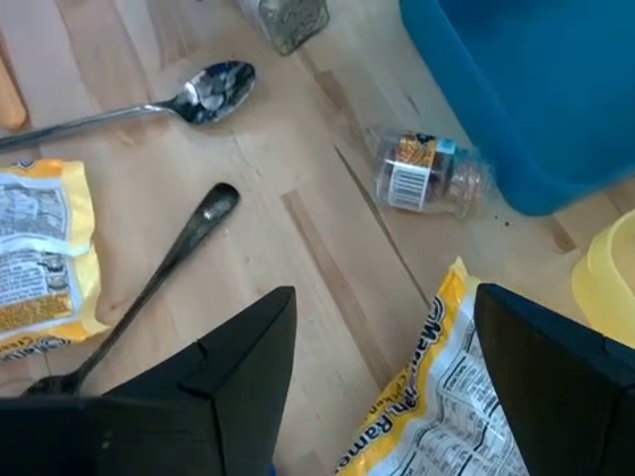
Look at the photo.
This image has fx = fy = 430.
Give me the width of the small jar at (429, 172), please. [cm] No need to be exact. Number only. 4
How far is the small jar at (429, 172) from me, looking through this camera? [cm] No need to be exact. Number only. 21
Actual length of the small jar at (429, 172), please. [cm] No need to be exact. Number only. 6
